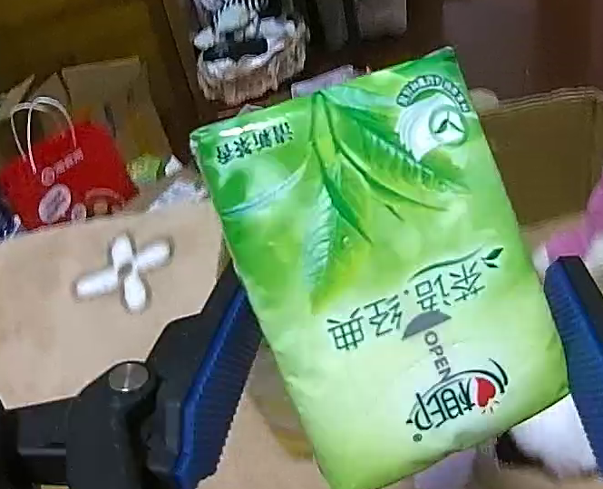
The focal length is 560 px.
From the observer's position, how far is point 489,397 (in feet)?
0.306

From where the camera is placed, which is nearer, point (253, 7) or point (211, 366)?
point (211, 366)

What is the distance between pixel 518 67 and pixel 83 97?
1127 mm

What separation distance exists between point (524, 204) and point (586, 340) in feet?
1.005

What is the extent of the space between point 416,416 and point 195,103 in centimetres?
141.0

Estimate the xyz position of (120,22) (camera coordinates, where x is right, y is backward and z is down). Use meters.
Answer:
(-0.482, -1.295, -0.535)

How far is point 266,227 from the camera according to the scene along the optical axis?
0.304ft

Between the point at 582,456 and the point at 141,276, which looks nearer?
the point at 582,456

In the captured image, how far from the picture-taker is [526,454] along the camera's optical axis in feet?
0.831

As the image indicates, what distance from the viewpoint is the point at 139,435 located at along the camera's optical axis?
0.079 meters

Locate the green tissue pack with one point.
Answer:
(383, 266)

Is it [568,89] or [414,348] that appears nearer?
[414,348]

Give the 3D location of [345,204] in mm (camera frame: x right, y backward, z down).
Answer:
(7, -92, -7)

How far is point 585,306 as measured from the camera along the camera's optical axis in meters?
0.091

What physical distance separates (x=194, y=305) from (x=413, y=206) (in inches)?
13.68

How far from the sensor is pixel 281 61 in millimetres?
1253

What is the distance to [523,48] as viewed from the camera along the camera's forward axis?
1.448 meters

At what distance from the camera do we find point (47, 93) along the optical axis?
122.1 centimetres
